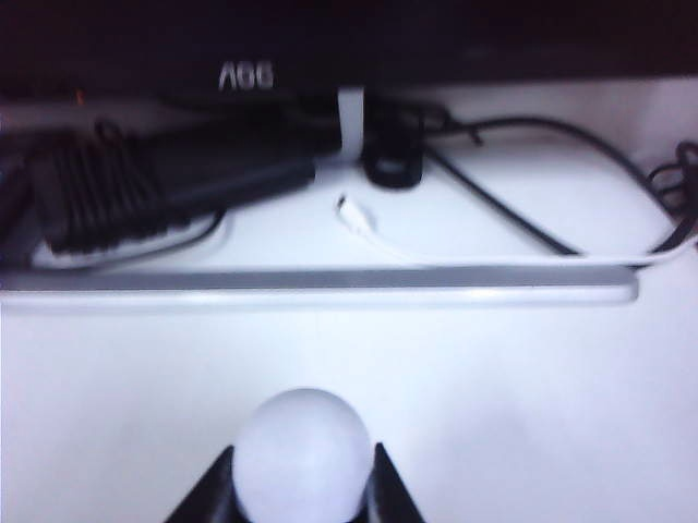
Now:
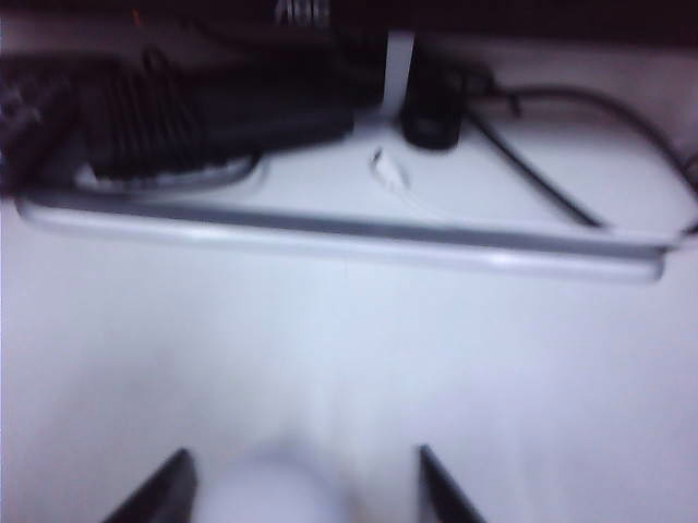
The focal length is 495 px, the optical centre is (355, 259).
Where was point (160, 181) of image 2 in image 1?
[122, 249]
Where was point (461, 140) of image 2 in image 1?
[425, 175]
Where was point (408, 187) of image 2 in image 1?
[375, 231]
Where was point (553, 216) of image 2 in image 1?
[524, 244]
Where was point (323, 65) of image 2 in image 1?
[280, 117]
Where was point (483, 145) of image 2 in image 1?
[447, 179]
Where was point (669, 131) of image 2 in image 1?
[627, 146]
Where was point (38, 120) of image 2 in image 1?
out of view
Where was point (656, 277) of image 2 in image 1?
[632, 297]
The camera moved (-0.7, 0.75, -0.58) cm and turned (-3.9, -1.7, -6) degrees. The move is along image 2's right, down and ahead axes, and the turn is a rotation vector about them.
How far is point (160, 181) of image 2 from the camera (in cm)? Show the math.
Same point in image 1: (122, 249)
Lens distortion: small
Without the rotation = (122, 249) rotated by (3.9, 1.7, 6) degrees = (143, 192)
Parallax in x = 143 - 160 = -17 px
Pixels from centre = 143 - 355 = -212 px
Depth = (focal length * move right - pixels from centre * move ahead) / parallax = (495 * (-0.7) - (-212) * (-0.58)) / (-17) = (-346.5 - 122.96) / (-17) = -469.46 / (-17) = 27.6 cm
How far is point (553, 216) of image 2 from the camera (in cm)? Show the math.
Same point in image 1: (524, 244)
Lens distortion: small
Without the rotation = (524, 244) rotated by (3.9, 1.7, 6) degrees = (544, 229)
Parallax in y = 229 - 216 = 13 px
Pixels from centre = 229 - 259 = -30 px
Depth = (focal length * move down - pixels from centre * move ahead) / parallax = (495 * 0.75 - (-30) * (-0.58)) / 13 = (371.25 - 17.4) / 13 = 353.85 / 13 = 27.2 cm
